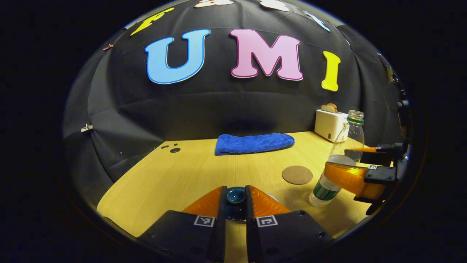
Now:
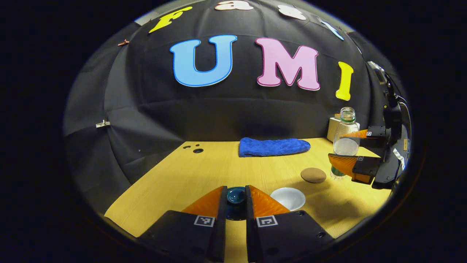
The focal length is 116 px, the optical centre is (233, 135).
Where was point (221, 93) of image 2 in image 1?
[194, 88]
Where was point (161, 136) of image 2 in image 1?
[141, 137]
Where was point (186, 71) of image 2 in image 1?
[158, 69]
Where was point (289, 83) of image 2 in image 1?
[268, 73]
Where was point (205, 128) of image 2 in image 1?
[181, 126]
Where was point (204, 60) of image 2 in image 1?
[176, 56]
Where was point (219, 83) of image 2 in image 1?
[190, 78]
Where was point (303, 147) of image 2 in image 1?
[285, 142]
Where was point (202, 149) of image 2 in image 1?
[179, 149]
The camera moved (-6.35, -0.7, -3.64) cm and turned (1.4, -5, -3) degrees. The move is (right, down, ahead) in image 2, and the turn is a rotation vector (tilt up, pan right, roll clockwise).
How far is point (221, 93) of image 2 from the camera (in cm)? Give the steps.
In image 1: (194, 88)
Lens distortion: too large to triangulate
Estimated depth ~ 51.5 cm
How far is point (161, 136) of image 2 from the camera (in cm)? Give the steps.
In image 1: (141, 137)
Lens distortion: too large to triangulate
Estimated depth ~ 64.2 cm
